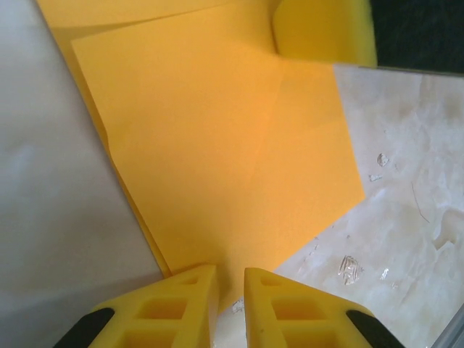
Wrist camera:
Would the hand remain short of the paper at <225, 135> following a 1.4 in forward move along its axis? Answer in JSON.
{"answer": false}
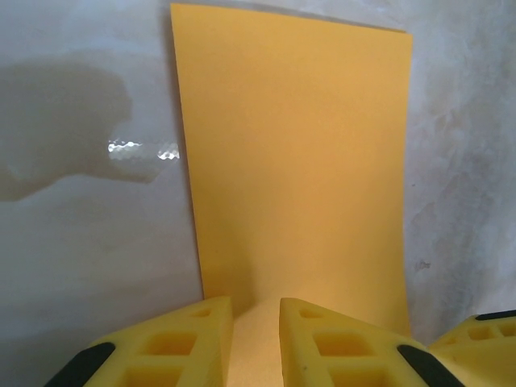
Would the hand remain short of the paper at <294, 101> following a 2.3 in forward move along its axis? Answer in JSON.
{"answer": false}
